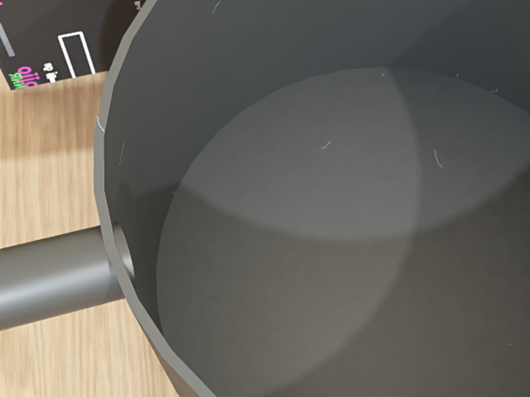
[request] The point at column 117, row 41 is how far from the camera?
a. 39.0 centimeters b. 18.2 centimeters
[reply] a
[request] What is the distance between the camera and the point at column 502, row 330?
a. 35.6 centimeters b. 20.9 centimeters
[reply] a
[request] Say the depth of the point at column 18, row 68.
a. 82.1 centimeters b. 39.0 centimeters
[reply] b
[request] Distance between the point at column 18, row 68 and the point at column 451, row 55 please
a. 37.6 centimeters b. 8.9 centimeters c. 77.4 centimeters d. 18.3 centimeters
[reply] d
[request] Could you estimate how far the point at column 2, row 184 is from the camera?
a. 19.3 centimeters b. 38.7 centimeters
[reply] b
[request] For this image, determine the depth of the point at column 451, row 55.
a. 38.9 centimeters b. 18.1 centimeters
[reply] a
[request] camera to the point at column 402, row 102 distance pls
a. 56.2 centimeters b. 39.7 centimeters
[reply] b
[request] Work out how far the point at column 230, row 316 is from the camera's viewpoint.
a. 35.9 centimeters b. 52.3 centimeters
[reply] a
